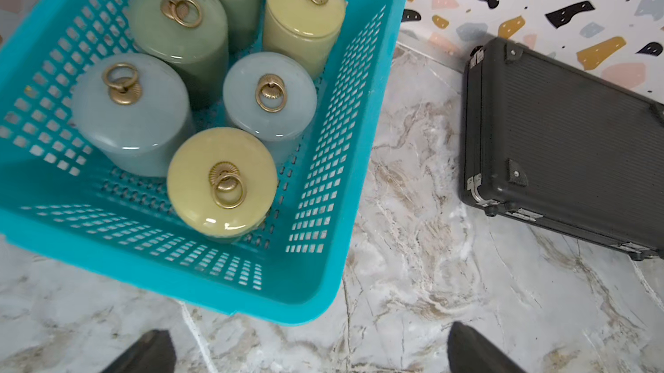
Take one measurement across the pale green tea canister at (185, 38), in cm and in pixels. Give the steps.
Real size ≈ 6.9 cm
Opposite edges: (162, 59), (222, 6)
Size in the image = √((222 − 162)² + (59 − 6)²) = 80 px
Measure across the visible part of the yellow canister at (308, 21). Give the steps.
Real size ≈ 7.4 cm
Opposite edges: (265, 2), (338, 34)
Size in the image = √((338 − 265)² + (34 − 2)²) = 80 px
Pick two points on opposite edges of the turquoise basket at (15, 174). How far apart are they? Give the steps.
Real size ≈ 26.4 cm
Opposite edges: (17, 30), (372, 141)
Size in the image = √((372 − 17)² + (141 − 30)²) = 372 px
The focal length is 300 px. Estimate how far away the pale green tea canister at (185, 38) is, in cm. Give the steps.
Distance from the camera = focal length × real size / size in the image = 300 × 6.9 / 80 = 25.9 cm
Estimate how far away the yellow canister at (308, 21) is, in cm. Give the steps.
Distance from the camera = focal length × real size / size in the image = 300 × 7.4 / 80 = 27.8 cm
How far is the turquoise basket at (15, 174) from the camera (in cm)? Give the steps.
Distance from the camera = focal length × real size / size in the image = 300 × 26.4 / 372 = 21.3 cm
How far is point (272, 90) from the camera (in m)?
0.24
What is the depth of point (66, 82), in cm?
23.9
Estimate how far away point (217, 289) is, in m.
0.19
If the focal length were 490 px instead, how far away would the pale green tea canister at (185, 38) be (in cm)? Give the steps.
Distance from the camera = focal length × real size / size in the image = 490 × 6.9 / 80 = 42.3 cm
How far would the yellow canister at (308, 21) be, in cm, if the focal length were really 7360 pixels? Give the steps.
Distance from the camera = focal length × real size / size in the image = 7360 × 7.4 / 80 = 680.8 cm
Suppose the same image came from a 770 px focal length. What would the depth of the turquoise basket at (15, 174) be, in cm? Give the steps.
Distance from the camera = focal length × real size / size in the image = 770 × 26.4 / 372 = 54.6 cm
